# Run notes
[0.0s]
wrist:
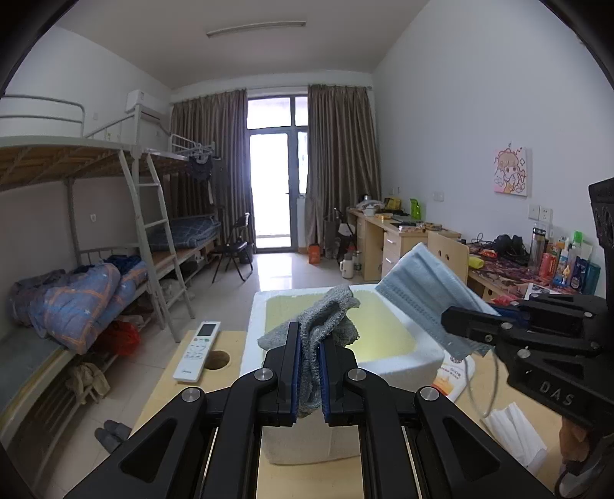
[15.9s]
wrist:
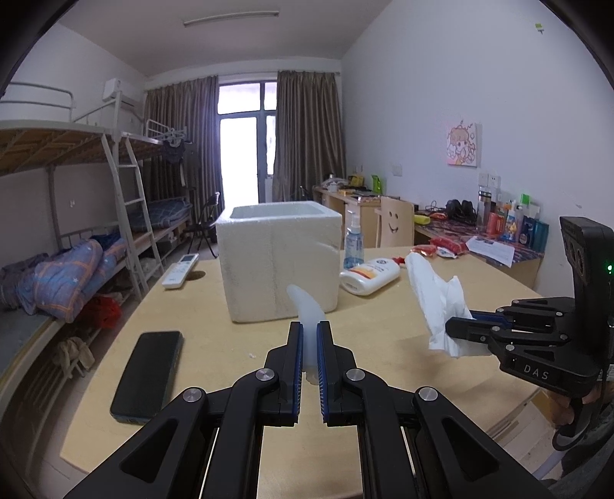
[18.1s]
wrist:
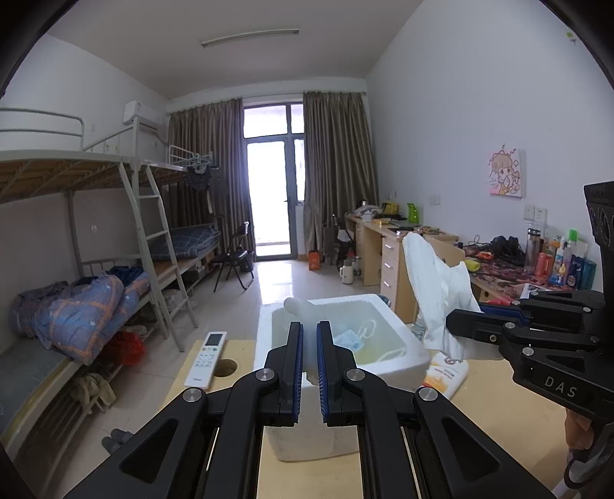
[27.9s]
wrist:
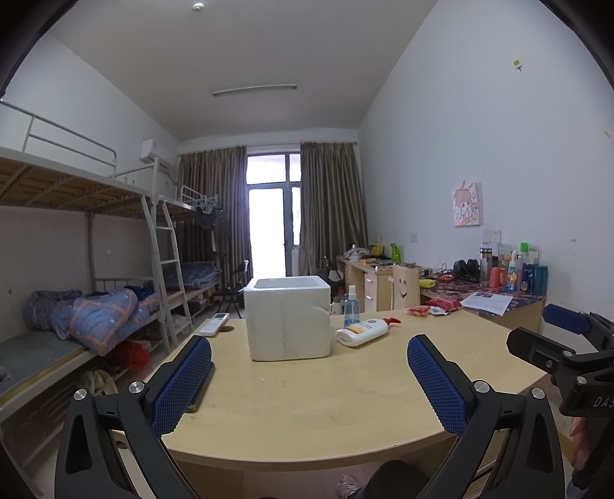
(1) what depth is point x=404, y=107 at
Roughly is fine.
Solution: 2.0 meters.
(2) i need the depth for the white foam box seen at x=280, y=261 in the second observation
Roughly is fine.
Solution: 0.3 meters.
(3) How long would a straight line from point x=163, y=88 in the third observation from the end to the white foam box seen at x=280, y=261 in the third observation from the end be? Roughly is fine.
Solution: 4.4 meters.
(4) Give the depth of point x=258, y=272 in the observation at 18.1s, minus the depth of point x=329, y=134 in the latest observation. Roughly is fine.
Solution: -0.5 meters.
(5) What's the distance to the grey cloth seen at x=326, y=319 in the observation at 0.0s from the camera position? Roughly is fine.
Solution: 0.1 meters.
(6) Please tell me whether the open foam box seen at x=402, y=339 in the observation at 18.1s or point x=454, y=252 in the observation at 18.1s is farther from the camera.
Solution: Point x=454, y=252 in the observation at 18.1s.
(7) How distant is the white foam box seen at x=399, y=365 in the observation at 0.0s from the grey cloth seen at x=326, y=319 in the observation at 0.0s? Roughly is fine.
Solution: 0.1 meters.
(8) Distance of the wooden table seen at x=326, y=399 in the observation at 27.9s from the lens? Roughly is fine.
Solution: 0.3 meters.
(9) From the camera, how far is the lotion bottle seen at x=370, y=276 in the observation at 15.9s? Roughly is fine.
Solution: 0.4 meters.
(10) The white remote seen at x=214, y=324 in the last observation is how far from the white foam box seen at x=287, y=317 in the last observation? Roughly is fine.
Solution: 0.3 meters.
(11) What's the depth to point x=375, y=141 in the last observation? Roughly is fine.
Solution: 3.1 meters.
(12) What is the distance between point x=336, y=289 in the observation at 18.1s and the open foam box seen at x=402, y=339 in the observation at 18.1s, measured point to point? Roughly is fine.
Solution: 2.4 meters.
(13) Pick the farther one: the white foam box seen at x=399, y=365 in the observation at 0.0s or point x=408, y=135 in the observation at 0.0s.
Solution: Point x=408, y=135 in the observation at 0.0s.
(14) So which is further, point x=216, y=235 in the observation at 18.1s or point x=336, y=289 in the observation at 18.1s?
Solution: Point x=216, y=235 in the observation at 18.1s.
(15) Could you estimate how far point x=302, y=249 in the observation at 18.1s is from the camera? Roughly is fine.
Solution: 3.8 meters.
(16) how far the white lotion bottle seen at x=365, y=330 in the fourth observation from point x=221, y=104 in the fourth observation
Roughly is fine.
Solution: 3.7 meters.
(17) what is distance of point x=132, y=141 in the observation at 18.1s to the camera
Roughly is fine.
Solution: 1.2 meters.
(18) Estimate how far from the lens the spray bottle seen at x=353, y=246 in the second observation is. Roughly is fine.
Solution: 0.5 meters.
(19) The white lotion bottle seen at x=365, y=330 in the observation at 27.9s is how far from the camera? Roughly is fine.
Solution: 0.6 meters.
